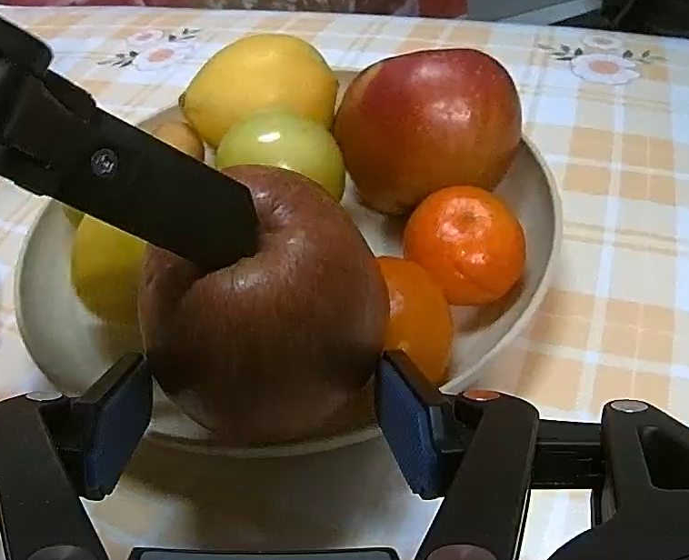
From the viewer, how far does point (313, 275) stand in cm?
12.4

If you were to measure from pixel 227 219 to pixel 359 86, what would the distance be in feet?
0.43

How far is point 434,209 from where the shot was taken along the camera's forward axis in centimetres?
21.3

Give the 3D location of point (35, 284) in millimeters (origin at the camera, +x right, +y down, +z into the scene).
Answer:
(-112, 3, 230)

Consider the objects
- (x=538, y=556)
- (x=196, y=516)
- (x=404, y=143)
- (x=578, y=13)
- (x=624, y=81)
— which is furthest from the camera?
(x=578, y=13)

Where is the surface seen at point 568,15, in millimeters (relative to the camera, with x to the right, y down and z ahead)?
(517, -574, 1383)

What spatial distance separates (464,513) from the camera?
7.2 centimetres

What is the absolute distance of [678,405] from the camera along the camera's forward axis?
0.617ft

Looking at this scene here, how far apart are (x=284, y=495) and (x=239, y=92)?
6.07 inches

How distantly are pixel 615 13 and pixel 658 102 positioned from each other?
114.2 cm

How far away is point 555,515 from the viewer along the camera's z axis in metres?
0.17

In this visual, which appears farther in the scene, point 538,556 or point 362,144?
point 362,144

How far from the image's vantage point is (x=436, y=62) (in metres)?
0.22

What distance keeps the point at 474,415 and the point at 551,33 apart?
332 millimetres

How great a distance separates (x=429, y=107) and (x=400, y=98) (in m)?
0.01

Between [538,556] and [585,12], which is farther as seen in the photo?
[585,12]

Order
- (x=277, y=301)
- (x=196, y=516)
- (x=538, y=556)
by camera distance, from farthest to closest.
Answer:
(x=196, y=516)
(x=538, y=556)
(x=277, y=301)

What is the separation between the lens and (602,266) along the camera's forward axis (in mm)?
233

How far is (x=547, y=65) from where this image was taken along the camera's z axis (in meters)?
0.34

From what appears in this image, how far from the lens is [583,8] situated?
1.41 m

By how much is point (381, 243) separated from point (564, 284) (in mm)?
68

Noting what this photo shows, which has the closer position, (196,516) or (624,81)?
(196,516)

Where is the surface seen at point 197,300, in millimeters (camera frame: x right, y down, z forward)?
(-27, 4, 122)
